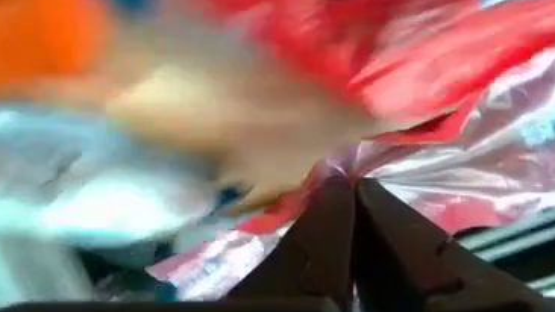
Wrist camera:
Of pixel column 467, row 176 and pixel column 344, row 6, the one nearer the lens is pixel column 344, row 6.
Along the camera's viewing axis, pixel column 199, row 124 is 11.2 cm out.
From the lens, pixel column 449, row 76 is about 10.1 cm away.
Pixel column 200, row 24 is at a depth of 8.9 cm.
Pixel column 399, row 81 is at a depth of 10.0 cm.
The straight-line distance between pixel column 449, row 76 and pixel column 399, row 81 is 1.1 cm.
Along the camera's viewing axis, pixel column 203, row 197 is 12.9 cm out.
